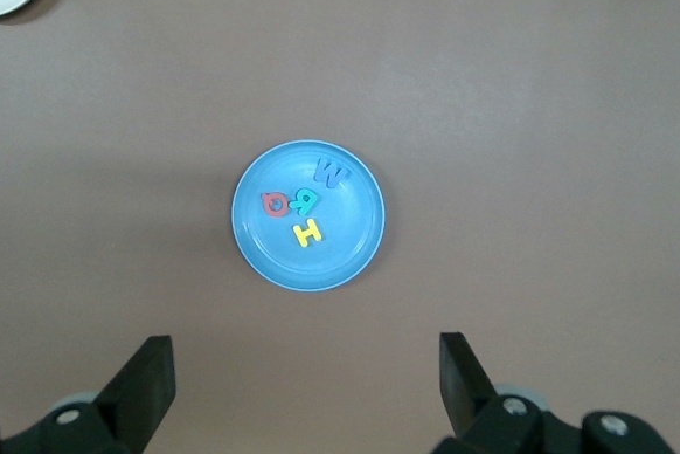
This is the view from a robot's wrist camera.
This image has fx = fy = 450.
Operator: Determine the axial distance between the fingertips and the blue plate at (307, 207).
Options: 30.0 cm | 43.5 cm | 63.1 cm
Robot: 43.5 cm
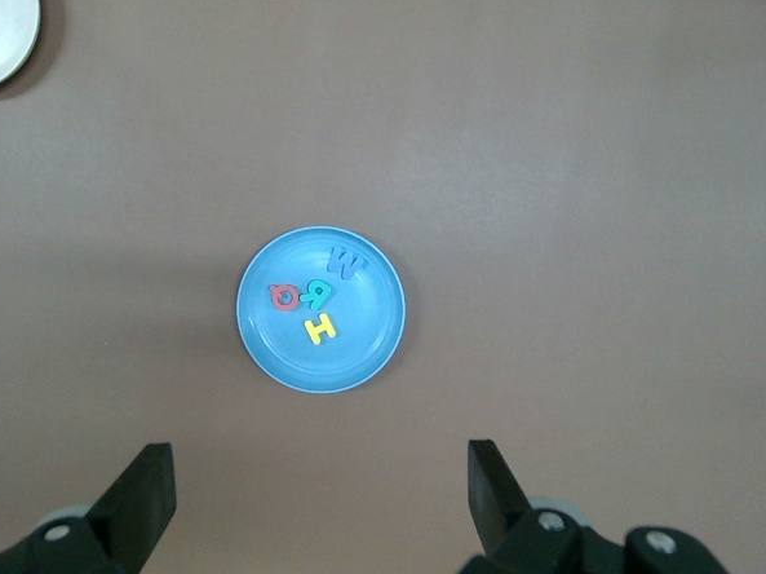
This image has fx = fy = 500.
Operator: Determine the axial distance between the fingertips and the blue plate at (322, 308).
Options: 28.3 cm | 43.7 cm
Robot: 43.7 cm
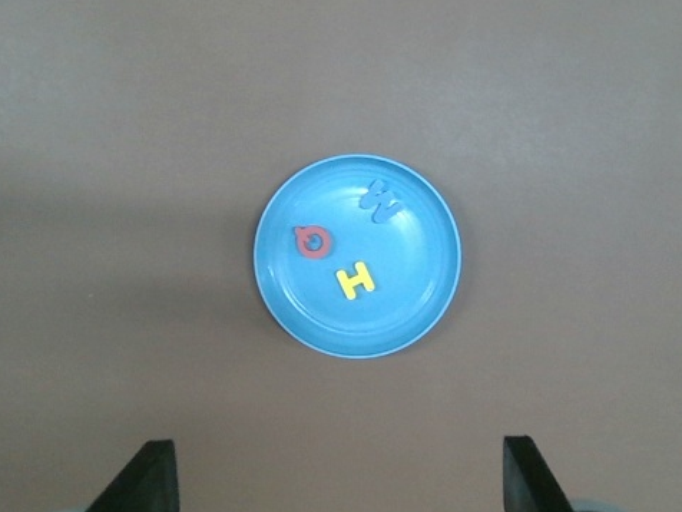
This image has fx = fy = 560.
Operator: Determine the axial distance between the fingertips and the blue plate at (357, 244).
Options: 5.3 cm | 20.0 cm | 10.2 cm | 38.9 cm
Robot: 38.9 cm
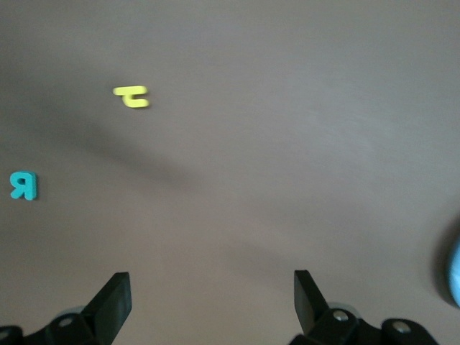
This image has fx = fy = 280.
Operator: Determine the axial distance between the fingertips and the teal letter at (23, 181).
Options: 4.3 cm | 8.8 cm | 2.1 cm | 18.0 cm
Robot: 18.0 cm
